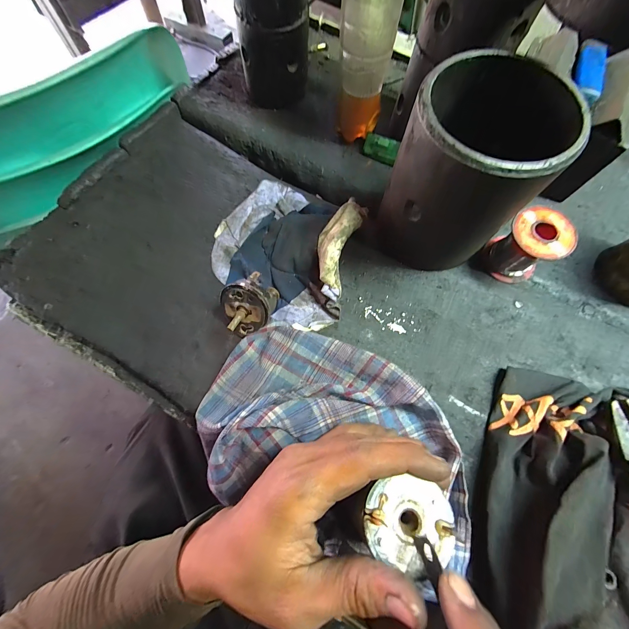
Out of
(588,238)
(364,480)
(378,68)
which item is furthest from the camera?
(588,238)

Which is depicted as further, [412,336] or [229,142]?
[229,142]

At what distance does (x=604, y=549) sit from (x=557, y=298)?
20.7 centimetres

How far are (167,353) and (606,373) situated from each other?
411 millimetres

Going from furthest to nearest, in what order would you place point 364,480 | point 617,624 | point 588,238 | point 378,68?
point 588,238 → point 378,68 → point 617,624 → point 364,480

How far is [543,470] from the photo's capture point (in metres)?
0.216

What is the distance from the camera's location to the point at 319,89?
1.233 feet

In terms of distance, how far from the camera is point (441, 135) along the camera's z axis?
17.5 cm

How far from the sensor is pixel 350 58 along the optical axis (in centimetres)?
26.8

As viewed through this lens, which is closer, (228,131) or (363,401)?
(363,401)

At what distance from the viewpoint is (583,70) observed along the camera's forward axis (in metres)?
0.271

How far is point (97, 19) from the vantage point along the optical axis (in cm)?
166.3

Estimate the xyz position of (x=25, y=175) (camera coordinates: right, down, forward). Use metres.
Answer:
(-0.317, -0.153, 0.306)

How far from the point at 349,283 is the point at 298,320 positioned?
67mm

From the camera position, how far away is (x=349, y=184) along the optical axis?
0.328 m

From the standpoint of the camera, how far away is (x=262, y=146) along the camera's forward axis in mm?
352

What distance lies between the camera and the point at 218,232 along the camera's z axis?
0.306 metres

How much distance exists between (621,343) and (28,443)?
153.6 cm

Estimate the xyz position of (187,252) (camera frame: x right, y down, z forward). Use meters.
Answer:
(-0.140, -0.068, 0.307)

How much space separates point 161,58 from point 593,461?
2.064ft

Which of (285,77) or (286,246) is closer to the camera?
(286,246)

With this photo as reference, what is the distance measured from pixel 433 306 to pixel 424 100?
0.172m

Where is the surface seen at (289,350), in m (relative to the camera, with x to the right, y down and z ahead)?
(-0.023, 0.033, 0.254)
